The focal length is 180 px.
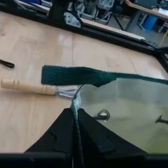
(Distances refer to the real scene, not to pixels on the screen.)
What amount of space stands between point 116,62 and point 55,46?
175 millimetres

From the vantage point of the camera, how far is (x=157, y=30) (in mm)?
4053

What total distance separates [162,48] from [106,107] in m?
0.574

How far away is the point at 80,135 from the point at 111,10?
2232mm

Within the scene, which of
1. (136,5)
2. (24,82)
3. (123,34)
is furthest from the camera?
(136,5)

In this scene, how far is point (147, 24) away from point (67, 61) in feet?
12.642

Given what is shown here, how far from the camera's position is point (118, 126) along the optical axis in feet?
0.527

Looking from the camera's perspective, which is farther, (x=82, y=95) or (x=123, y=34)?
(x=123, y=34)

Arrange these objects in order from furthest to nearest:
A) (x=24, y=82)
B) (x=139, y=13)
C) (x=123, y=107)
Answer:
1. (x=139, y=13)
2. (x=24, y=82)
3. (x=123, y=107)

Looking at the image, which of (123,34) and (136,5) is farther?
(136,5)

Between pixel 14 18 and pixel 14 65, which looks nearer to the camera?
pixel 14 65

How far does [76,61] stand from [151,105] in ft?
0.994

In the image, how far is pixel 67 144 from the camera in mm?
64

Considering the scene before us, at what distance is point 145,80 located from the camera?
0.168 m

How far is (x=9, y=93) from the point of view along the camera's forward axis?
11.24 inches

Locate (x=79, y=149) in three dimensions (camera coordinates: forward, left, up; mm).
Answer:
(86, 2, -30)

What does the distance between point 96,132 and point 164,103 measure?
0.118m

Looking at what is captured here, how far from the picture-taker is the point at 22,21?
53.2 centimetres

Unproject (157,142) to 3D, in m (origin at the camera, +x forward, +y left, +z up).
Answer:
(0.174, -0.064, -0.052)

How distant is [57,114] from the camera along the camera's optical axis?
293mm

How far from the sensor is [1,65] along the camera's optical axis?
0.333m

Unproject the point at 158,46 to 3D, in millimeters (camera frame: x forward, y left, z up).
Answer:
(682, -253, 128)

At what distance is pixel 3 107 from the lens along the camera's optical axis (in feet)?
0.849
